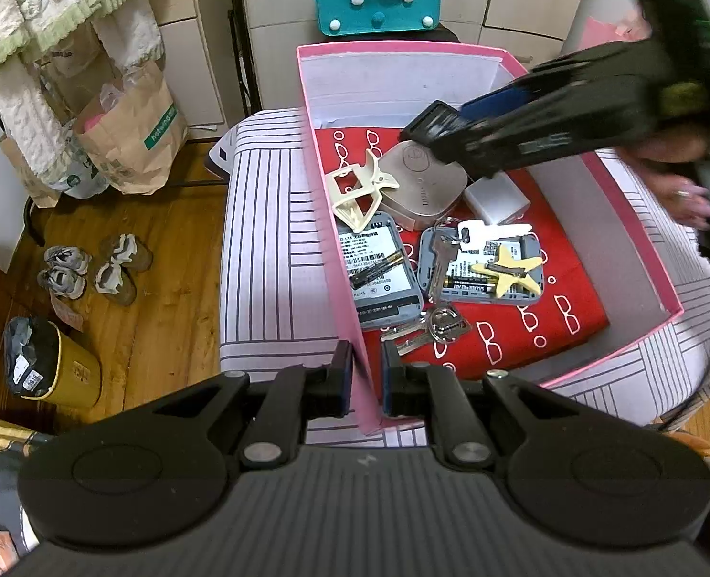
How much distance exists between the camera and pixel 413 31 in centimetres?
72.8

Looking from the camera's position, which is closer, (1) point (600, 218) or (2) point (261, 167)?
(1) point (600, 218)

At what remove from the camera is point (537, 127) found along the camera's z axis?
135 mm

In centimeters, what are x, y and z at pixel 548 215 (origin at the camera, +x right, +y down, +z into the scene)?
(17.1, -6.3, 27.8)

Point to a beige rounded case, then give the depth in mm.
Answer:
[422,182], 283 mm

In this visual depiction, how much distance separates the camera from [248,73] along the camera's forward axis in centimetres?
94.0

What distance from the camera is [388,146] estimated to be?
0.325 meters

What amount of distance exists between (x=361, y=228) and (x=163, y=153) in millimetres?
944

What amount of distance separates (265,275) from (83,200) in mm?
1430

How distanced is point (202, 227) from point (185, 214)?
9.9cm

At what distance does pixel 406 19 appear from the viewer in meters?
0.681

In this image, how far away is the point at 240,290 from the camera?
273mm

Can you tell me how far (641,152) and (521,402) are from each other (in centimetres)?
15.7

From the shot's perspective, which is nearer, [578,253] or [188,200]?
[578,253]

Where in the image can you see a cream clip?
(355, 191)

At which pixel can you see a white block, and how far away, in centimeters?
(496, 201), 26.9 centimeters

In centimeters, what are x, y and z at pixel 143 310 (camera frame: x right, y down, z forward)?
(-65.1, 7.7, 96.3)

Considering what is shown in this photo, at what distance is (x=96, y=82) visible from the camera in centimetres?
76.6

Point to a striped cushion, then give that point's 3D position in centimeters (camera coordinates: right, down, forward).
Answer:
(270,239), at (-7.1, -4.1, 29.2)

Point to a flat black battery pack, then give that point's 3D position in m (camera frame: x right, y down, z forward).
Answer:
(429, 117), at (0.074, -0.170, 0.321)

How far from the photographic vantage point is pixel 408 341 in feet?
0.795

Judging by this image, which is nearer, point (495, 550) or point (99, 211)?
point (495, 550)

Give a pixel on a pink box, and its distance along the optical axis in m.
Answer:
[456, 48], 0.270 m
